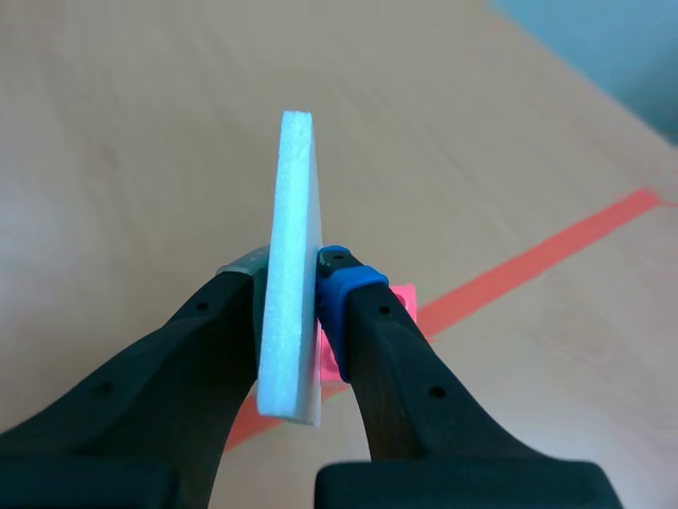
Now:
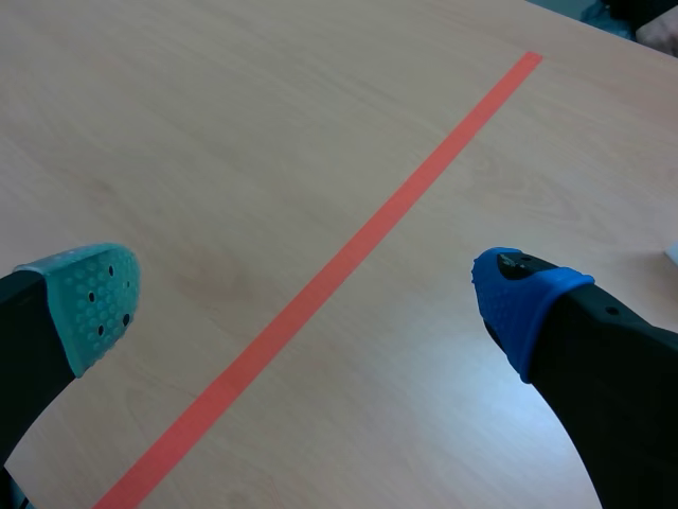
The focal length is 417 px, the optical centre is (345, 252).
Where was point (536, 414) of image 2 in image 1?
out of view
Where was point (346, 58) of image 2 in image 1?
[440, 122]
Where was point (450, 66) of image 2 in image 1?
[552, 172]
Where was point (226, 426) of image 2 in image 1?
out of view
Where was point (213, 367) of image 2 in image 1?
hidden
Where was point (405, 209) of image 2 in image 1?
[447, 322]
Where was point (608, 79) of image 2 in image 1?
out of view
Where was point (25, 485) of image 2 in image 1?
out of view
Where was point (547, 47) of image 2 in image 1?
[667, 191]
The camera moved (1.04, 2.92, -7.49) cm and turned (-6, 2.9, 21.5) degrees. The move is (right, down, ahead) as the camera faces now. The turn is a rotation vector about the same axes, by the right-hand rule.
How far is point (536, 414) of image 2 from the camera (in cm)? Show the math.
In image 1: out of view, so can't triangulate
Depth by eye ≈ 27.7 cm
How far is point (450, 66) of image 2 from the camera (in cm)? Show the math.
In image 1: (552, 172)
Lens distortion: small
Without the rotation = (552, 172) rotated by (6, -2.9, -21.5) degrees = (481, 61)
Disparity in x = 481 − 450 = 31 px
Pixels from centre = 481 − 345 = 136 px
Depth = (focal length × move right − pixels from centre × move ahead) / disparity = (417 × 1.04 − 136 × (-7.49)) / 31 = (433.68 − (-1018.64)) / 31 = 1452.32 / 31 = 46.8 cm
